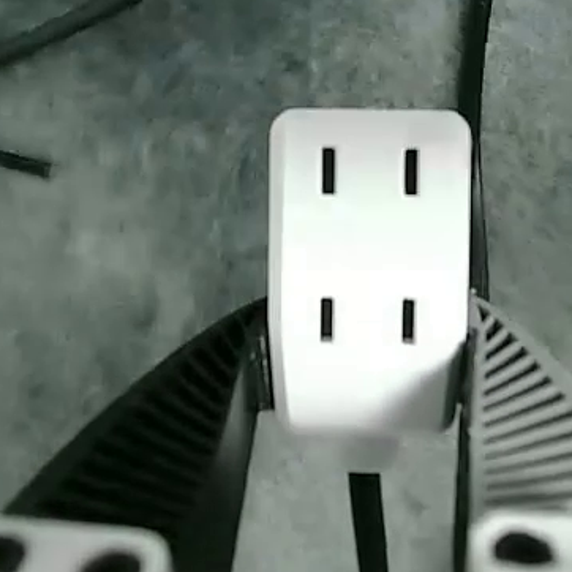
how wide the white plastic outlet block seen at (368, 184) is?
33 mm wide.
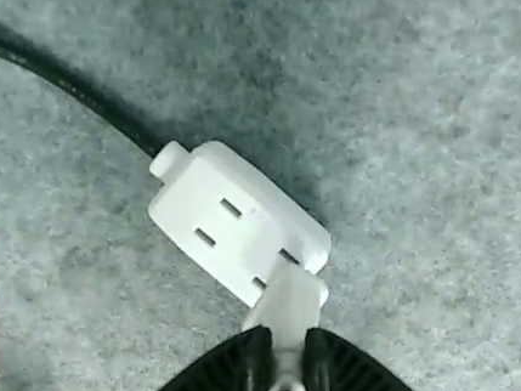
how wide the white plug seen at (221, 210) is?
32 mm wide.
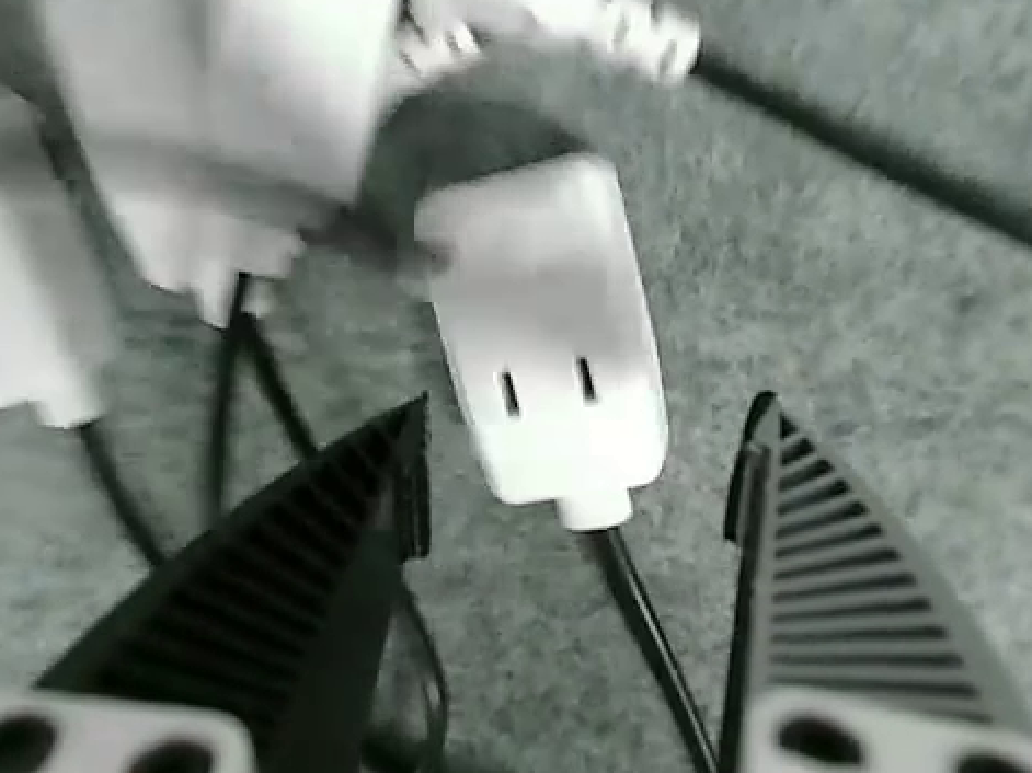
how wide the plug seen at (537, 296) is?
30 mm wide.
